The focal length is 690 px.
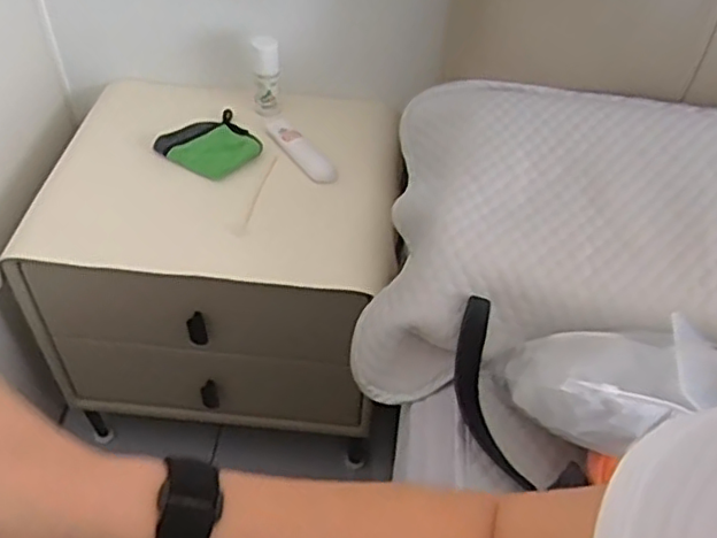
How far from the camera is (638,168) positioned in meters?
0.768

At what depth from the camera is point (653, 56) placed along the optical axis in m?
1.002

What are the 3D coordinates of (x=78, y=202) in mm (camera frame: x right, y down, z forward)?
(-367, -87, 905)

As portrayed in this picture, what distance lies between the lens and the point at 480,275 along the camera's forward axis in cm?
70.6

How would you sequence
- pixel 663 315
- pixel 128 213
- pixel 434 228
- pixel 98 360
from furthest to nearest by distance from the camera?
pixel 98 360
pixel 128 213
pixel 434 228
pixel 663 315

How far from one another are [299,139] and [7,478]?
2.584 feet

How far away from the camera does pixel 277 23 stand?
106.8 cm

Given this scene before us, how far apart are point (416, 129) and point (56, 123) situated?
0.624 m

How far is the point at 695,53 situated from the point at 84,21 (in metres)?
0.901

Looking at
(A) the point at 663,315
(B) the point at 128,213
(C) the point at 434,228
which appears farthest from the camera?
(B) the point at 128,213

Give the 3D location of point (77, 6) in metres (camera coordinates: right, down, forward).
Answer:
(-0.423, -0.395, 1.037)

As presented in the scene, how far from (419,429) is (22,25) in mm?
831

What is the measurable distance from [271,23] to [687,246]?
68.8 centimetres

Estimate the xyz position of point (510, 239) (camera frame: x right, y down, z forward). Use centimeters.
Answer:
(15.7, -3.0, 71.8)

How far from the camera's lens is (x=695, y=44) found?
0.959m

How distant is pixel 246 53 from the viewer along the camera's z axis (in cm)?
100.4

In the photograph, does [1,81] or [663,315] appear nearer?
[663,315]

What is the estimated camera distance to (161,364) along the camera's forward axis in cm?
100.8

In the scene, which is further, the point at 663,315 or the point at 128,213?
the point at 128,213

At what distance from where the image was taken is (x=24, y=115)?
1.094 m

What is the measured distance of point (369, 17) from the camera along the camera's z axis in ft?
3.402

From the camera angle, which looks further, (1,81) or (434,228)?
(1,81)

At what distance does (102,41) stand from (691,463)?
1064mm
